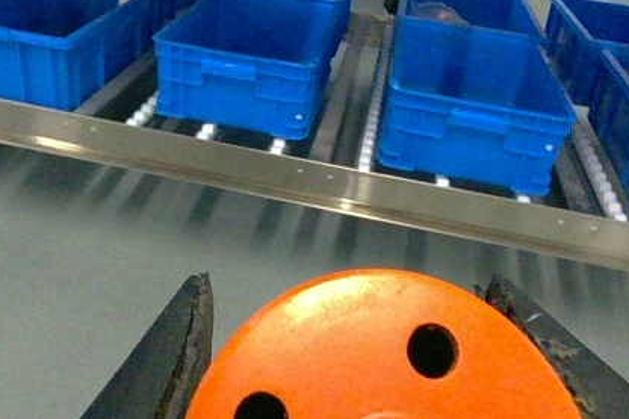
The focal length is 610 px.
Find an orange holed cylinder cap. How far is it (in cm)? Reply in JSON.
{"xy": [369, 372], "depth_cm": 6.6}
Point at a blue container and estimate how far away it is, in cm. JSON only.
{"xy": [483, 135], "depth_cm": 111.6}
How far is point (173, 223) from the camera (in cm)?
148.8
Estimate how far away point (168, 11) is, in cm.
167.4
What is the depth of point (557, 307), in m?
1.349
